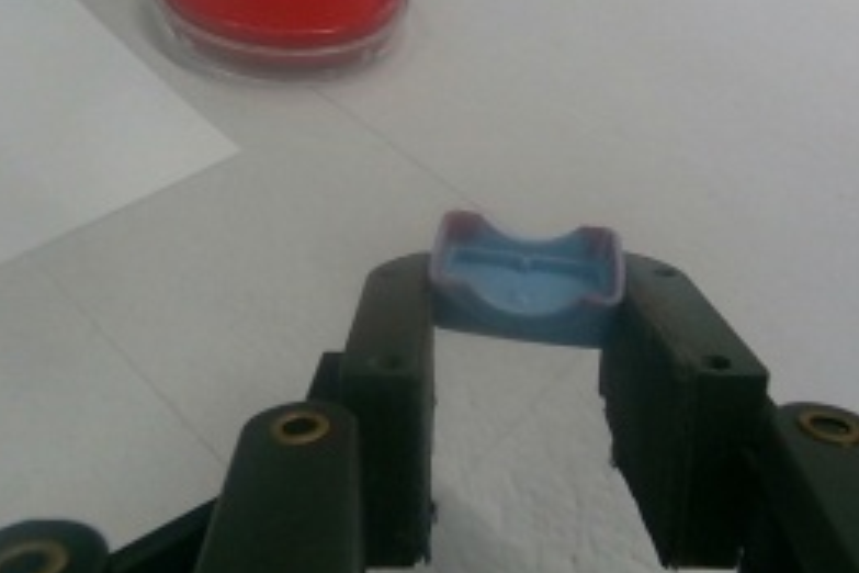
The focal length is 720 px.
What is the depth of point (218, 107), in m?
0.201
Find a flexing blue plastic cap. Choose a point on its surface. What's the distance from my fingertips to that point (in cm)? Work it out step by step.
Where the fingertips would meet: pixel (512, 314), depth ≈ 11.2 cm
Flexing blue plastic cap: pixel (531, 291), depth ≈ 8.4 cm
Ahead = object depth − fingertip depth = 8.4 − 11.2 = -2.8 cm
Right of the fingertips ≈ 0.0 cm
Down from the fingertips ≈ -0.4 cm
Distance = √(ahead² + right² + down²) = √((-2.8)² + 0.0² + (-0.4)²) = 2.8 cm
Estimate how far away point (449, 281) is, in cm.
8.4
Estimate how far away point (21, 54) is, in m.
0.200
